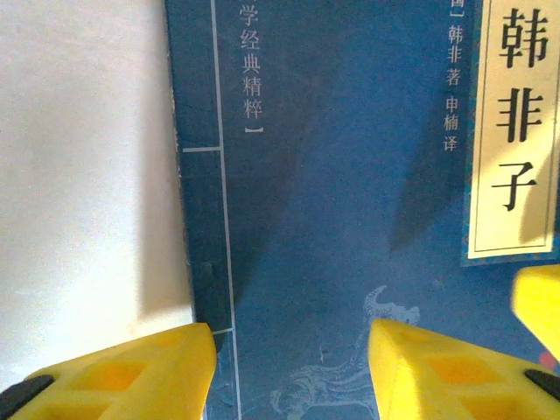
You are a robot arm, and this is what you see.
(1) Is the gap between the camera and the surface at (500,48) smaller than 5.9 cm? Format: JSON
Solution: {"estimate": false}
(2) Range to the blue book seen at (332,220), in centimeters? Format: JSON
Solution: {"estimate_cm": 9.5}
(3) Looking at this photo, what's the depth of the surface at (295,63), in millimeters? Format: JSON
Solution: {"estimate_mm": 85}
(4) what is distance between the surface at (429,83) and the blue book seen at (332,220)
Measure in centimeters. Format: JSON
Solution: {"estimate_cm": 4.6}
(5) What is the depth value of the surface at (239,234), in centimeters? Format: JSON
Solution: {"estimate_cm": 9.0}
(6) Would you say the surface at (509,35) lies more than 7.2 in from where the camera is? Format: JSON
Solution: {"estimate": false}
